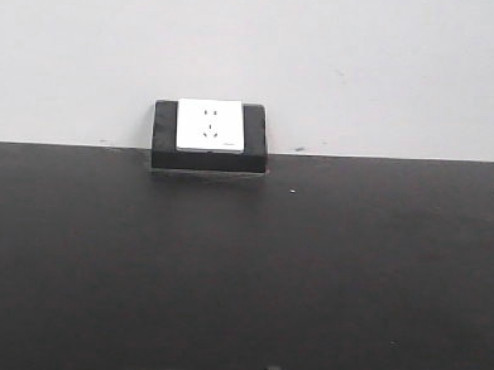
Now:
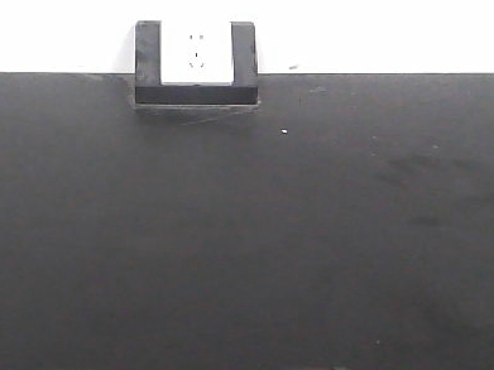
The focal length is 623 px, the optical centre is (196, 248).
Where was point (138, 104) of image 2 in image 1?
[154, 168]
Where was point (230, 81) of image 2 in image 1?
[241, 149]
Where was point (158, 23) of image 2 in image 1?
[176, 102]
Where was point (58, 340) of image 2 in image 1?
[66, 327]
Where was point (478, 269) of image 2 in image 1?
[488, 294]
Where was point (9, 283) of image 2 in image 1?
[20, 284]
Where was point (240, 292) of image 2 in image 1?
[250, 300]
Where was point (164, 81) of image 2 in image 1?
[179, 147]
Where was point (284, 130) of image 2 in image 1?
[293, 190]
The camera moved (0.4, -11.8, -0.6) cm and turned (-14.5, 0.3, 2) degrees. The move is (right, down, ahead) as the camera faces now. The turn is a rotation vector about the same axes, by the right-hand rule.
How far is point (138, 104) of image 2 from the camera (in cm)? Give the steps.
In image 1: (154, 168)
Lens distortion: small
Corrected for the turn = (154, 168) rotated by (14.5, -0.3, -2) degrees = (142, 0)
Disparity in y = 0 − 104 = -104 px
Pixels from centre = 0 − 248 = -248 px
Depth = (focal length × move down − pixels from centre × move ahead) ÷ disparity = (623 × (-11.8) − (-248) × (-0.6)) ÷ (-104) = (-7351.4 − 148.8) ÷ (-104) = -7500.2 ÷ (-104) = 72.1 cm
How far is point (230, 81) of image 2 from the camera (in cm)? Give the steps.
In image 1: (241, 149)
Lens distortion: small
Corrected for the turn = (241, 149) rotated by (14.5, -0.3, -2) degrees = (234, -25)
Disparity in y = -25 − 81 = -106 px
Pixels from centre = -25 − 248 = -273 px
Depth = (focal length × move down − pixels from centre × move ahead) ÷ disparity = (623 × (-11.8) − (-273) × (-0.6)) ÷ (-106) = (-7351.4 − 163.8) ÷ (-106) = -7515.2 ÷ (-106) = 70.9 cm
